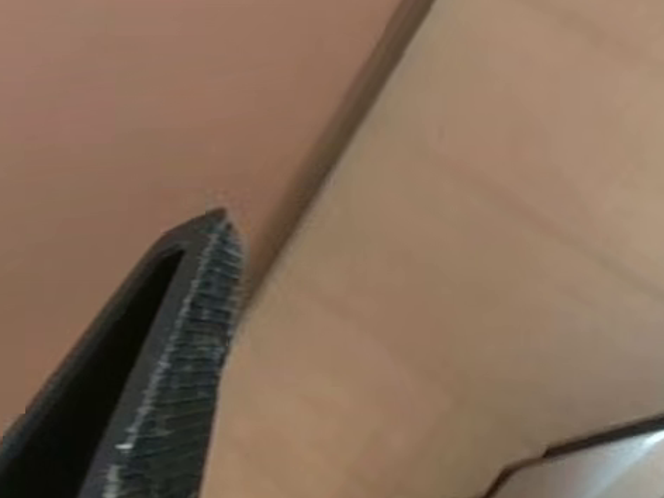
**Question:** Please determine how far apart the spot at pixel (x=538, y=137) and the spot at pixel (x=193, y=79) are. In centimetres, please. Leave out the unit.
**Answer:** 39.2

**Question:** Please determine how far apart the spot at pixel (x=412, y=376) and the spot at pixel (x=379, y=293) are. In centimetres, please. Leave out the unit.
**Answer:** 10.6

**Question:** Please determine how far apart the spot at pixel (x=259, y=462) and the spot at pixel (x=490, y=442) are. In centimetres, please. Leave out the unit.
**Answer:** 30.7

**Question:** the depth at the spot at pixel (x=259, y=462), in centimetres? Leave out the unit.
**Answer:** 113.9

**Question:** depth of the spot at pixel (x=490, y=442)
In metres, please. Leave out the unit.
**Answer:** 0.985

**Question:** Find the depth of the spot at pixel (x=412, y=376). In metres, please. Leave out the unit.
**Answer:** 1.042

